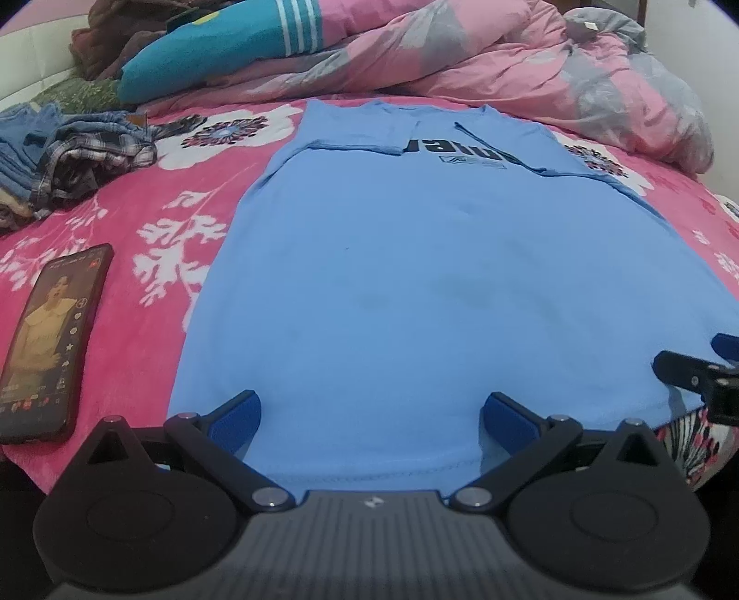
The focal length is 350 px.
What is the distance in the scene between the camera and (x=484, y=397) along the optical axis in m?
0.150

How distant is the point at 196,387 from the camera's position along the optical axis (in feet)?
0.474

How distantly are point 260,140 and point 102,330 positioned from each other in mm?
333

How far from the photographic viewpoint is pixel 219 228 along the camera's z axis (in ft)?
0.763

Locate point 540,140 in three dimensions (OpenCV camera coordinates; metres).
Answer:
(0.272, -0.285, 0.457)

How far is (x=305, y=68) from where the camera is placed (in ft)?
1.703

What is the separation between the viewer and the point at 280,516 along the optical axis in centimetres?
5.6

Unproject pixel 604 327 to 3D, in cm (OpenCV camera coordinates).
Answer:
(14.4, 0.7, 18.0)

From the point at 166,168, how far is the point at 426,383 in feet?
1.283

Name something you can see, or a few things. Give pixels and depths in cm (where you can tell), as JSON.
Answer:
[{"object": "fuzzy pink bedsheet", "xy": [153, 259], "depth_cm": 20.2}, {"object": "blue T-shirt", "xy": [416, 286], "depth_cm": 19.6}, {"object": "phone", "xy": [46, 342]}]

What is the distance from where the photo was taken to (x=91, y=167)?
0.958 feet

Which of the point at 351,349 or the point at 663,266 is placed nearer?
the point at 351,349

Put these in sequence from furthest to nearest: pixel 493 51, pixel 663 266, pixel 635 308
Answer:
pixel 493 51, pixel 663 266, pixel 635 308

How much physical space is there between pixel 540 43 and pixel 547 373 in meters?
0.912

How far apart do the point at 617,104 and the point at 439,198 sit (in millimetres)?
620

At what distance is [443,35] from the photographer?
1.694 ft

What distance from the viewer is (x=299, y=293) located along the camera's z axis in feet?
0.618

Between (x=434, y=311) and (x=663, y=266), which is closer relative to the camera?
(x=434, y=311)
